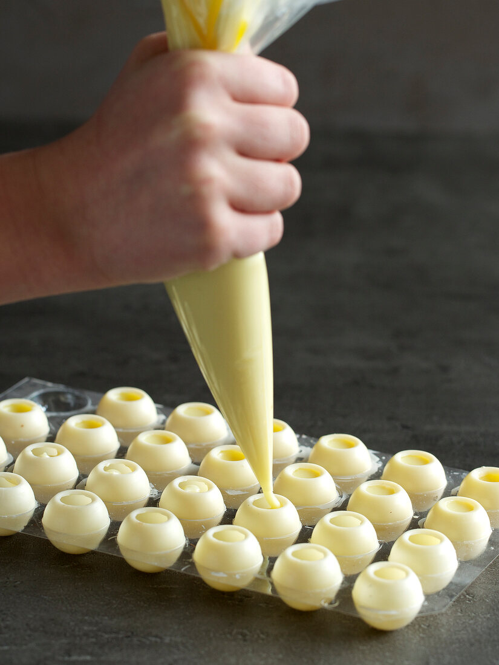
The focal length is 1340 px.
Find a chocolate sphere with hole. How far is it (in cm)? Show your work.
Location: (387, 595)
Edge pixels: (354, 582), (420, 607)
Size in the image = √((420 - 354)² + (607 - 582)²) = 71 px
True size ≈ 2.6 cm
Depth = focal length · true size / size in the image = 1340 · 2.6 / 71 = 49.1 cm
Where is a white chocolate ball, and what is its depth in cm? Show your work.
Location: (426, 557)
Edge pixels: (401, 535), (451, 578)
Size in the image = √((451 - 401)² + (578 - 535)²) = 66 px
True size ≈ 2.5 cm
Depth = focal length · true size / size in the image = 1340 · 2.5 / 66 = 50.8 cm
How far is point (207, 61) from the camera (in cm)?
45.4
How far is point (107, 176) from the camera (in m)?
0.47
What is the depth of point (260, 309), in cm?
50.2
